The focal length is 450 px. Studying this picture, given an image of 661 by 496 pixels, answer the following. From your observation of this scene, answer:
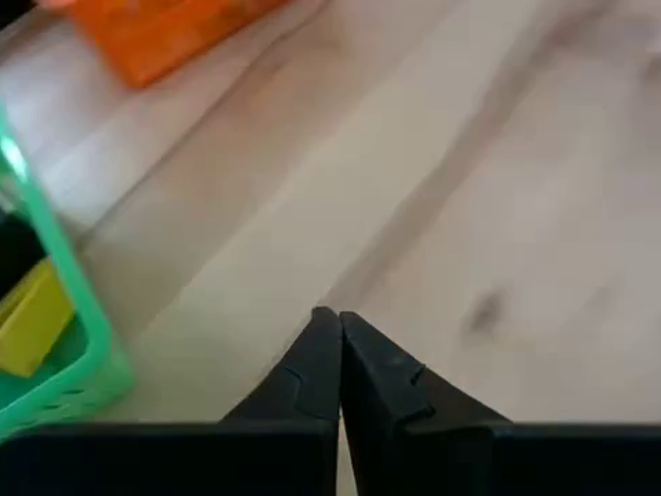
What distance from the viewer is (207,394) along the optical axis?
0.14 metres

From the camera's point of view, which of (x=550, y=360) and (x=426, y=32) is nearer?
(x=550, y=360)

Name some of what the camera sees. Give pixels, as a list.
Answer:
- green basket (59, 262)

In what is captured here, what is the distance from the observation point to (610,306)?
157mm

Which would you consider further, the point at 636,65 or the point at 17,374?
the point at 636,65

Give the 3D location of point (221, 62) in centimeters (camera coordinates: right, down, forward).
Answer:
(-5.2, -8.7, 20.7)

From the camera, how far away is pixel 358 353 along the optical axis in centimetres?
8.2

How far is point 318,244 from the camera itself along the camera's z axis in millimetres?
167

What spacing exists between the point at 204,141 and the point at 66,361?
0.10 meters

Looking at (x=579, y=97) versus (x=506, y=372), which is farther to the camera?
(x=579, y=97)

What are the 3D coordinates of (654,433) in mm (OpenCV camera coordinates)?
(26, 15, 37)

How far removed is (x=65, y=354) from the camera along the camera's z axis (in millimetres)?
143

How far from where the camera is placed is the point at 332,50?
0.21 meters

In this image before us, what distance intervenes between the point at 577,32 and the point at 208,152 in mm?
176

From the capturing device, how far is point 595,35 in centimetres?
21.2

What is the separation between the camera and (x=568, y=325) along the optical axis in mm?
154

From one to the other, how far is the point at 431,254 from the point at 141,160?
125mm

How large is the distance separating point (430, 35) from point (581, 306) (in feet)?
0.45
